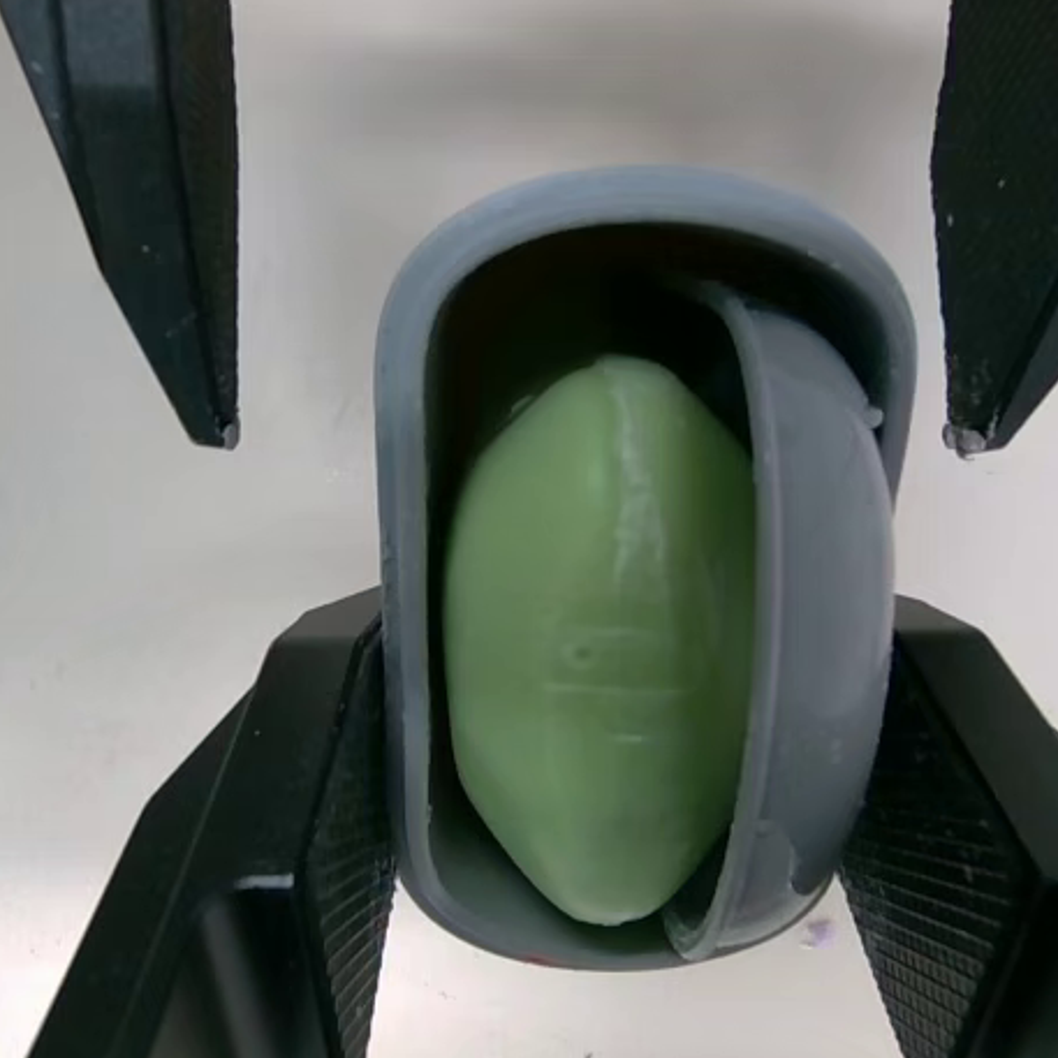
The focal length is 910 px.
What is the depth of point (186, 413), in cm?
7.7
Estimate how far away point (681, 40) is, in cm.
15.9
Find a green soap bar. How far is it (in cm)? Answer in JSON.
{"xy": [600, 531], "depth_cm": 6.0}
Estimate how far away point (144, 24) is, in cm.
6.6
